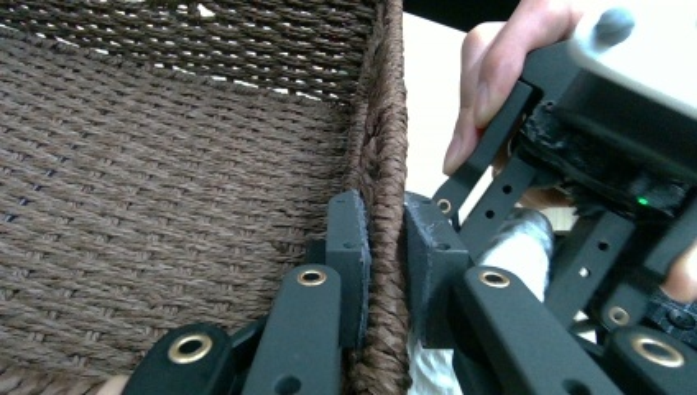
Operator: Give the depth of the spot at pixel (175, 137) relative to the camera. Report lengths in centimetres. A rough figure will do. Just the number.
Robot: 25
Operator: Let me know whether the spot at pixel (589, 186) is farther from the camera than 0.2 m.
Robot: No
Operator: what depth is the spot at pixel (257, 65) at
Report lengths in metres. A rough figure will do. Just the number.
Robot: 0.28
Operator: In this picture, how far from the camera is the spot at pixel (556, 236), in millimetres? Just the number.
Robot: 128
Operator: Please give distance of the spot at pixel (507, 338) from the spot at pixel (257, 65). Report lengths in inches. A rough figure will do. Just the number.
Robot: 11
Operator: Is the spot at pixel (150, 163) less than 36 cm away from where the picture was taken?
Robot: Yes
